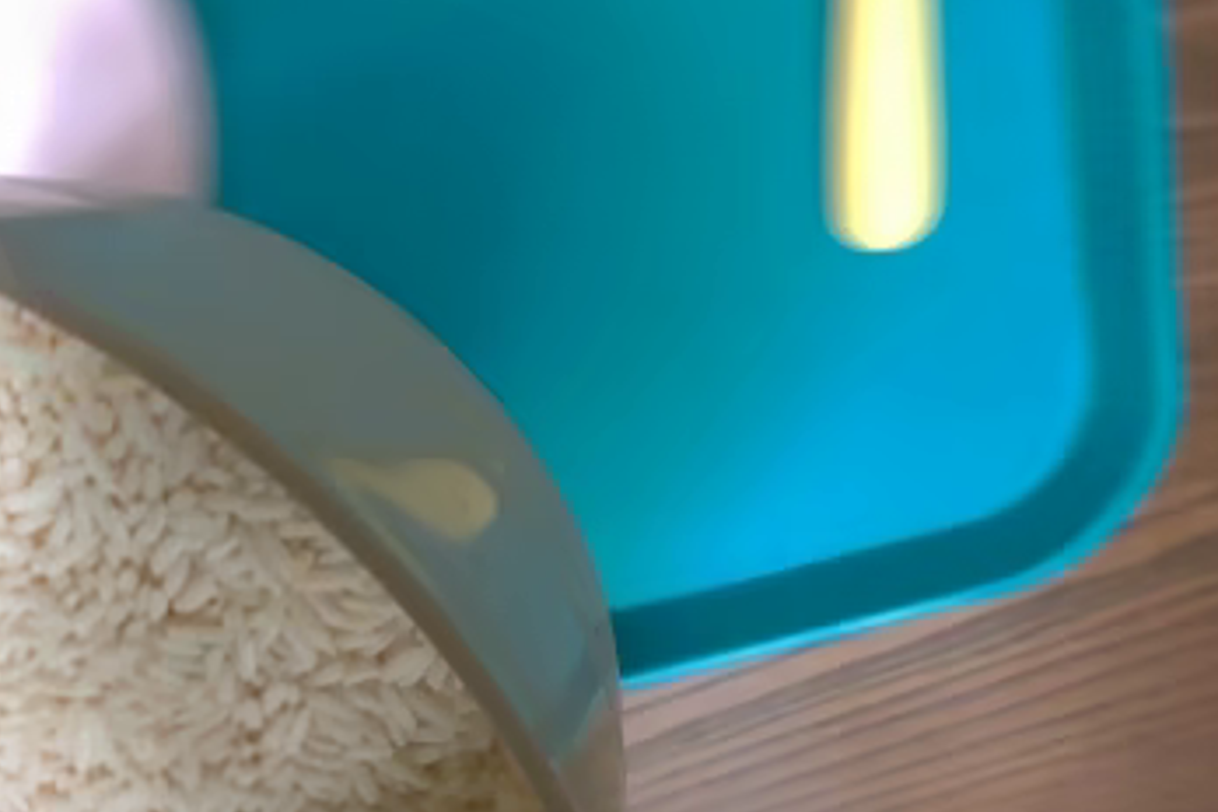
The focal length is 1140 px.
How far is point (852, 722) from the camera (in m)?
0.316
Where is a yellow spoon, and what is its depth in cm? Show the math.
Location: (883, 40)
Endpoints: (831, 47), (939, 47)
Span in pixels = 939 - 831 = 108 px
True span: about 2.3 cm
Depth = focal length * true span / span in pixels = 1140 * 2.3 / 108 = 24.3 cm
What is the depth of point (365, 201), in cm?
24.9
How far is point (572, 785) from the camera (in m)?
0.077
